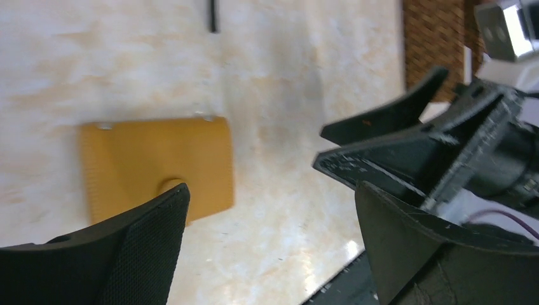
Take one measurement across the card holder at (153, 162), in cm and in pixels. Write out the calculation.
Physical span ≈ 10.7 cm
Opposite edges: (83, 177), (233, 168)
Span in pixels = √((233 − 83)² + (177 − 168)²) = 150 px
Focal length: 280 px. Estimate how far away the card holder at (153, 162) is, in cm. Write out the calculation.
Distance = focal length × physical span / span in pixels = 280 × 10.7 / 150 = 20.0 cm
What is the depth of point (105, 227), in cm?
8.6
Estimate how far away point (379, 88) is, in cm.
39.5
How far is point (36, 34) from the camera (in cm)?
15.9
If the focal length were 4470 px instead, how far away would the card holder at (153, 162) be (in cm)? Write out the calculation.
Distance = focal length × physical span / span in pixels = 4470 × 10.7 / 150 = 318.9 cm
